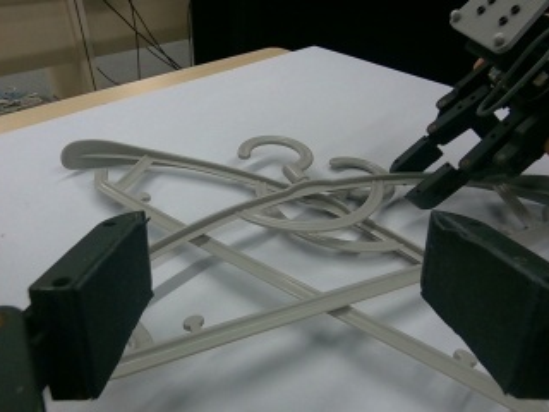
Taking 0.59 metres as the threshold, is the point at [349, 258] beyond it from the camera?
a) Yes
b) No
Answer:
b)
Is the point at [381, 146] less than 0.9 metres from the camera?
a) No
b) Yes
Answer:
b)
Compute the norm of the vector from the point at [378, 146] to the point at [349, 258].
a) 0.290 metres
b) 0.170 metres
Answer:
b)
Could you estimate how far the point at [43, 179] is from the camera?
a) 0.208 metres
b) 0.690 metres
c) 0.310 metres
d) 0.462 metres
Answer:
c)
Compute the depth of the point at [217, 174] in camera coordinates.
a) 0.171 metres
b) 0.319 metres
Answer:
b)
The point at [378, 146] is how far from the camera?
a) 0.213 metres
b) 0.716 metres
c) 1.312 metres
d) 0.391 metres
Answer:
d)
